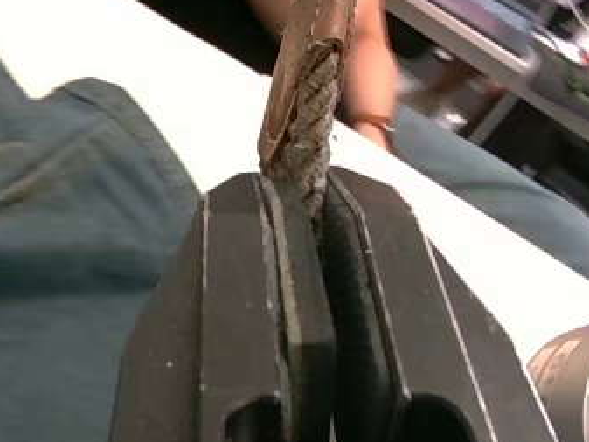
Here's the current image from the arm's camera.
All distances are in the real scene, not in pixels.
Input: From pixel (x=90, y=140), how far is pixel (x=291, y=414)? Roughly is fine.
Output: 28cm
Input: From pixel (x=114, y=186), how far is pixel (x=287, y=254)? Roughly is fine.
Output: 26cm
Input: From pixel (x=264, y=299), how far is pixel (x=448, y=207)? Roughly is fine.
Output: 49cm
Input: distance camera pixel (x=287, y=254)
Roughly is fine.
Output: 7cm
